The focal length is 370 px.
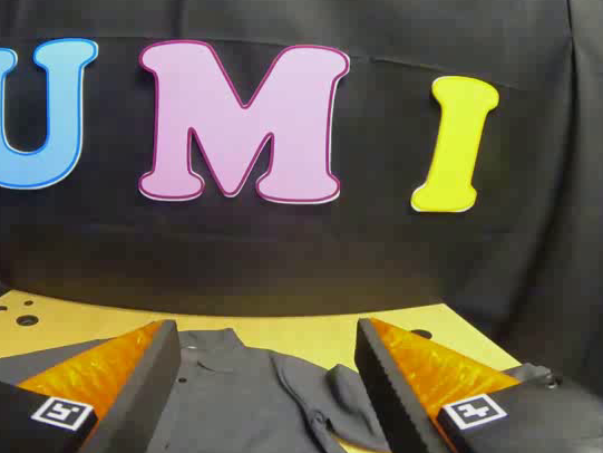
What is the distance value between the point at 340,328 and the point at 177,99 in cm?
59.1

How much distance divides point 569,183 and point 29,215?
128.1cm

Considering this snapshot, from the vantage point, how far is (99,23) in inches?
17.12

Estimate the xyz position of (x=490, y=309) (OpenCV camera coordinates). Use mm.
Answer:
(549, 292, 912)

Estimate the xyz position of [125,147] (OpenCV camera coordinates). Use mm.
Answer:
(-297, -143, 534)

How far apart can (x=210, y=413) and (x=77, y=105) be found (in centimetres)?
57.8

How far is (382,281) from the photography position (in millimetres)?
774

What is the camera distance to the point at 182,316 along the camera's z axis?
730mm

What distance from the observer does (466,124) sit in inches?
26.51

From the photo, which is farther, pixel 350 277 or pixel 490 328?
pixel 490 328

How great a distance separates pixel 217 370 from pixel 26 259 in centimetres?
49.2

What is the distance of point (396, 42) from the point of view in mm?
577

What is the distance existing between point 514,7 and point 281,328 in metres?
1.018

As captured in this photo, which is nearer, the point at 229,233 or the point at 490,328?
the point at 229,233

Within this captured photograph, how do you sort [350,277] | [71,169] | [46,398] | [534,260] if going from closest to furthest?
[46,398] → [71,169] → [350,277] → [534,260]

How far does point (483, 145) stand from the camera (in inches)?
27.85

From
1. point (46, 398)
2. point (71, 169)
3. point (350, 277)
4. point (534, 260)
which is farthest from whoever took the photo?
point (534, 260)

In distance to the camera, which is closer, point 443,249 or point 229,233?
point 229,233

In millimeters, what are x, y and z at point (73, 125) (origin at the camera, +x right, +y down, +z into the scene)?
(-387, -182, 491)

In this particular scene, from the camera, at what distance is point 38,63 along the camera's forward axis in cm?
42.3

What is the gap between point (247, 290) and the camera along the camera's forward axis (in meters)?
0.723

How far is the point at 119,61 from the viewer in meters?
0.473

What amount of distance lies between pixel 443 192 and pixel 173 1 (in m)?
0.676
